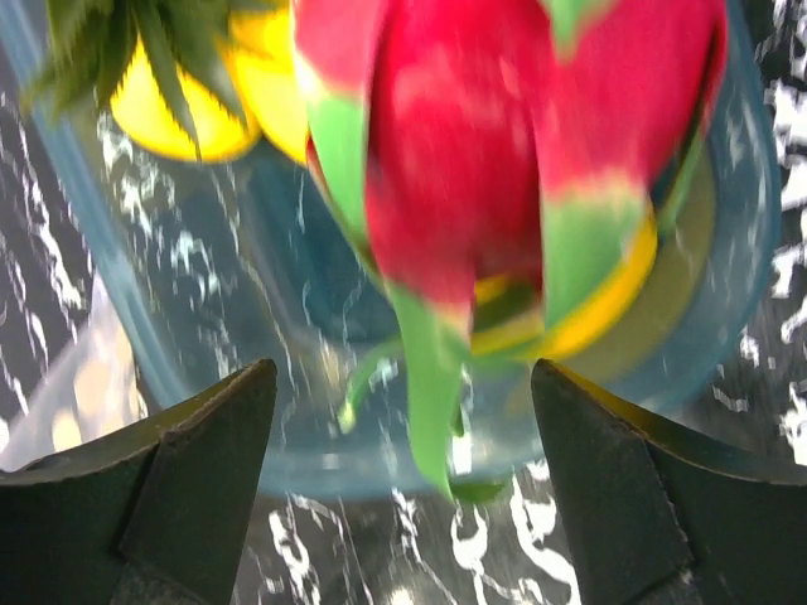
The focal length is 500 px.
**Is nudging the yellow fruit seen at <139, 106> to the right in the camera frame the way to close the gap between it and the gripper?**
yes

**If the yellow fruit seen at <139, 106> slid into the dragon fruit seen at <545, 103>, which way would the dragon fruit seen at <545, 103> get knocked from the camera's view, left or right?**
right

